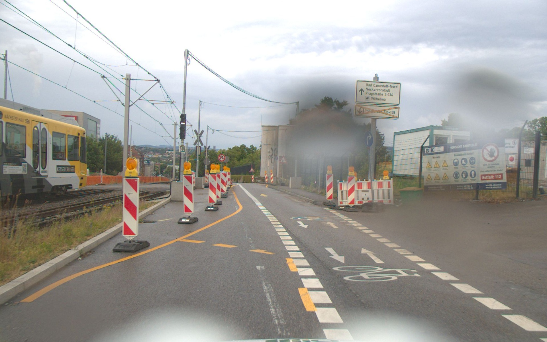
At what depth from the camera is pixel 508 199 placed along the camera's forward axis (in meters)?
15.1

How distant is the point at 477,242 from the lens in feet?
31.9

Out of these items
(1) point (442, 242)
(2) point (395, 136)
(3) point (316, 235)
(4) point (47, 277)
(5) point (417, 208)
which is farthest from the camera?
(2) point (395, 136)

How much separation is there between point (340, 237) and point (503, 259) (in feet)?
11.4

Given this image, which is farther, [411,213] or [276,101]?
[276,101]

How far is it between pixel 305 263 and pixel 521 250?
4302 mm

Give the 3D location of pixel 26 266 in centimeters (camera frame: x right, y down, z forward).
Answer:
(-359, 134, 655)

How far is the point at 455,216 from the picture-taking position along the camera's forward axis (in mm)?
13660

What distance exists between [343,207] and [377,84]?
5080 millimetres

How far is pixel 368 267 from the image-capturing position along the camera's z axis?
7.25m

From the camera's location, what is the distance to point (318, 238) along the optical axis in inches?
398

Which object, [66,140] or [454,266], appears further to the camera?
[66,140]

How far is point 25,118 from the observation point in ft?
57.4

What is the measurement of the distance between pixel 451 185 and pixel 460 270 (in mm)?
10841

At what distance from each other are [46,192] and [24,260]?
48.1 feet

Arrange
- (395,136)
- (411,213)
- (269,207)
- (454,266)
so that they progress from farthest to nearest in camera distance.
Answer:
(395,136), (269,207), (411,213), (454,266)

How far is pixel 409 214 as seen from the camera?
15162mm

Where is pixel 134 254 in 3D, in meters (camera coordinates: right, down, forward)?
(-2.50, 1.44, 8.01)

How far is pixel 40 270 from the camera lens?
246 inches

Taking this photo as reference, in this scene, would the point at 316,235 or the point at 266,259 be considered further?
the point at 316,235

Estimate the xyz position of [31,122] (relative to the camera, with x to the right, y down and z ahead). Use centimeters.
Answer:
(-962, -169, 1796)

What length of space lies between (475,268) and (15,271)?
6.70m

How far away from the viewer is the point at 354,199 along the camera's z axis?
57.5 ft
